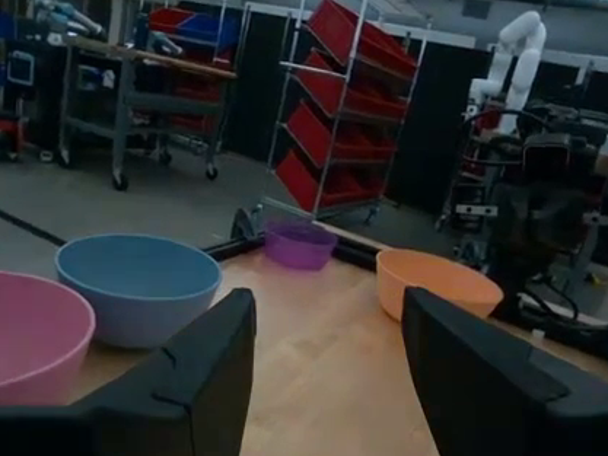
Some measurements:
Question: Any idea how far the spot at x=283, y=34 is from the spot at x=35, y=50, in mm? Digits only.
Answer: 2088

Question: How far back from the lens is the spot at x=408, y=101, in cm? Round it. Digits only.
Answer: 392

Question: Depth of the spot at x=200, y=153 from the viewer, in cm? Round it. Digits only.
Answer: 489

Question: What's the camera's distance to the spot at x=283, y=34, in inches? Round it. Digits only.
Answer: 172

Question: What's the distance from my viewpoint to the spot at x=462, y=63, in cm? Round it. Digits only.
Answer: 377

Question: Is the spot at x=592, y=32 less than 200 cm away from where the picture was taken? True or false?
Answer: False.

